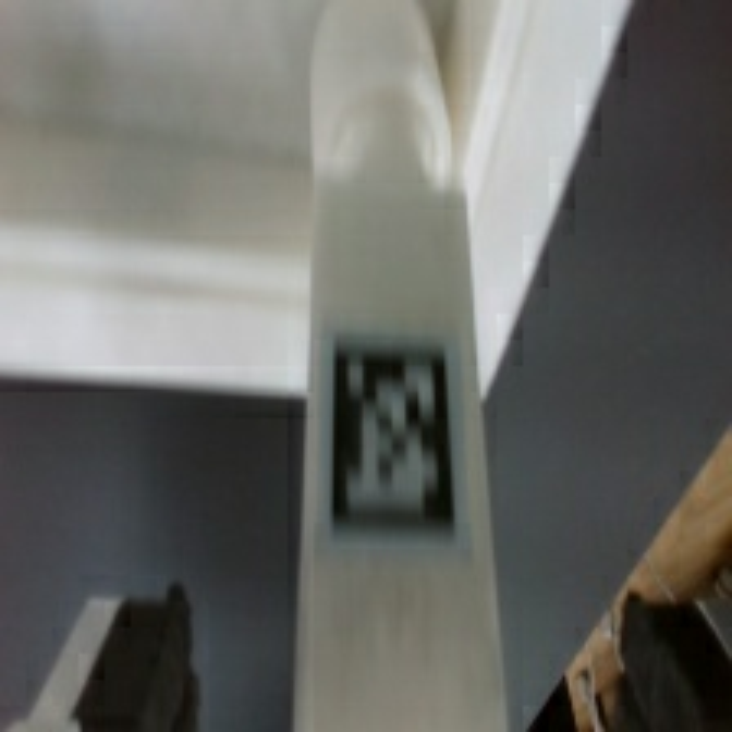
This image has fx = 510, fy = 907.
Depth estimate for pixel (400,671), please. 0.078 metres
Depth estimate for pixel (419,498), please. 0.085 metres
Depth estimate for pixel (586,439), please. 0.232 metres
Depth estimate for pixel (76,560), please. 0.227 metres
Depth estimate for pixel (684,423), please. 0.235 metres
